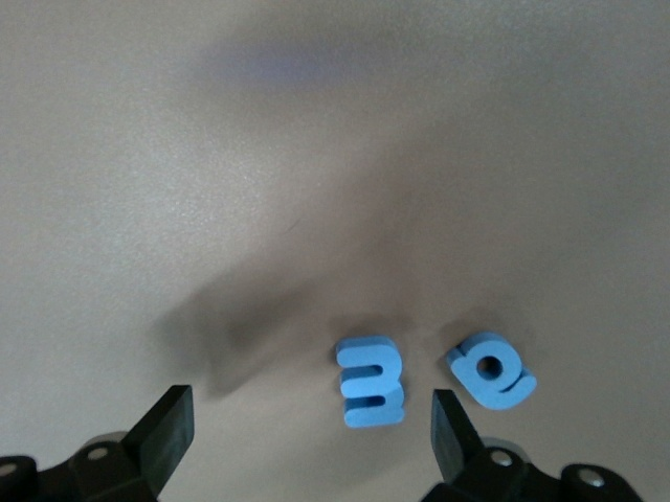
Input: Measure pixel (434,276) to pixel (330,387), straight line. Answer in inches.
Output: about 2.4 inches
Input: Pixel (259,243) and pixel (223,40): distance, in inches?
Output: about 2.6 inches
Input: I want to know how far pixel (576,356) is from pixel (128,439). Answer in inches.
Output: about 6.5 inches
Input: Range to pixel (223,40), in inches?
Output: about 5.0 inches
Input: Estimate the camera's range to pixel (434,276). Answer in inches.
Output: about 6.0 inches
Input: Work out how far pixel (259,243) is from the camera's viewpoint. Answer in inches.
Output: about 5.7 inches
